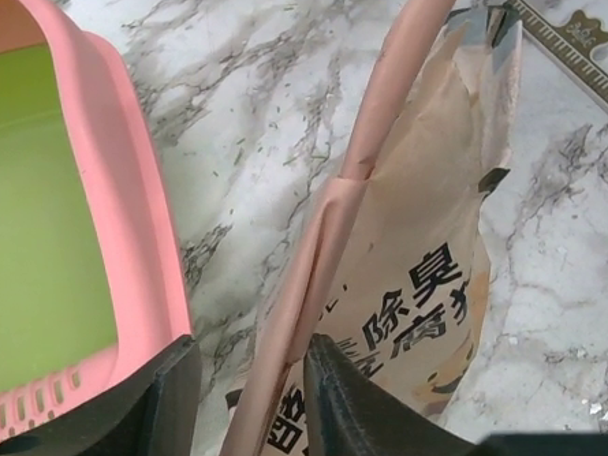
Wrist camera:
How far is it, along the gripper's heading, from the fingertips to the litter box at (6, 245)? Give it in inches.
9.3 in
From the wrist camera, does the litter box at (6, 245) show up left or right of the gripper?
left
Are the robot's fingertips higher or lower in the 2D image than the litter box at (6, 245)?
lower
